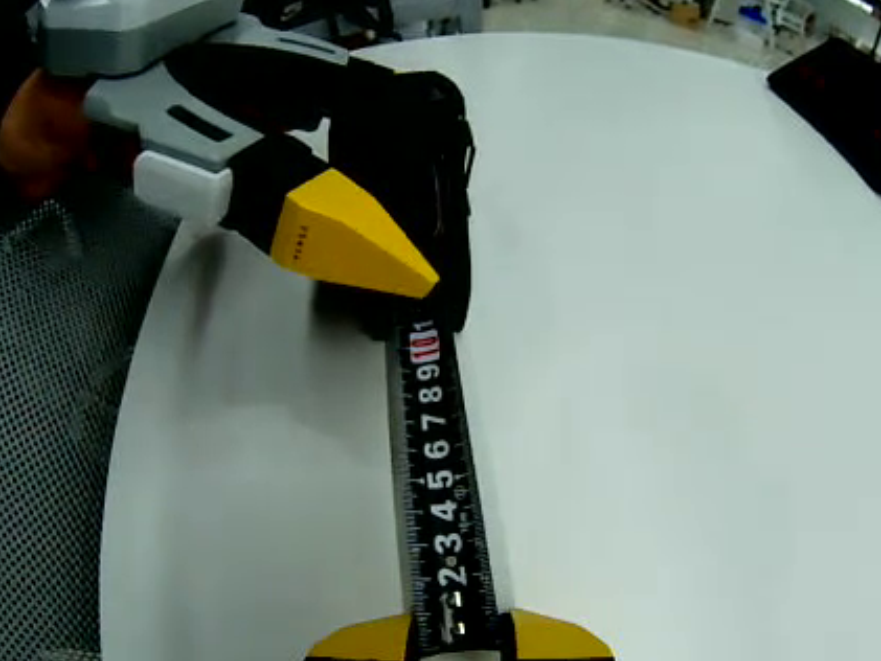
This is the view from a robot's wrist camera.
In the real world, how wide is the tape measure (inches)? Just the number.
1
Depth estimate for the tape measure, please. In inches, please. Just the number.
4
